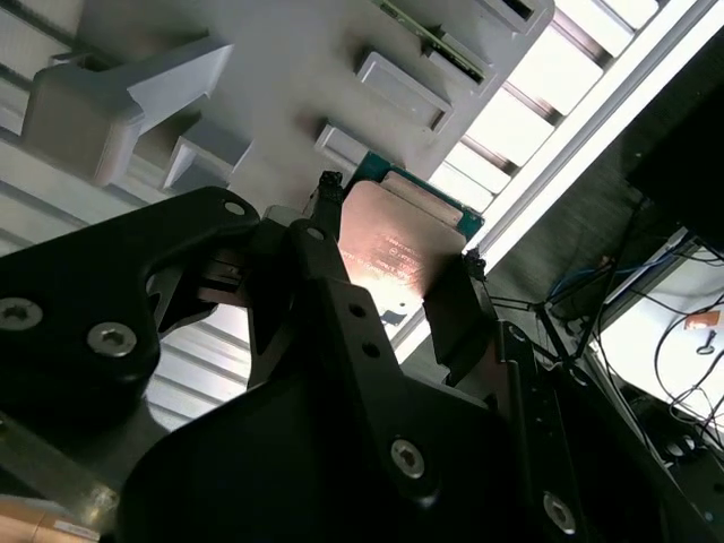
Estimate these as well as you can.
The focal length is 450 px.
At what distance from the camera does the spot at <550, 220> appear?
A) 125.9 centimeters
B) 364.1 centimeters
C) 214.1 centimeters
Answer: A)
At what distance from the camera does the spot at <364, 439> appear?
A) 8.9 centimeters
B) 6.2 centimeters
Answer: B)
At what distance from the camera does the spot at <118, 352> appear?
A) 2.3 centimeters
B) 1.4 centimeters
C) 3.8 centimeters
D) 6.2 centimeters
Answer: D)
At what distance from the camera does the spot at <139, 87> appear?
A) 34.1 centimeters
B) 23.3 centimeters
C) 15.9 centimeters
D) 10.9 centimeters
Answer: C)
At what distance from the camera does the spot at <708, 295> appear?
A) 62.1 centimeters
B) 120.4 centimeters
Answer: B)
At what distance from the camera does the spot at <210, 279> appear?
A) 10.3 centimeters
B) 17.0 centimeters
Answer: A)
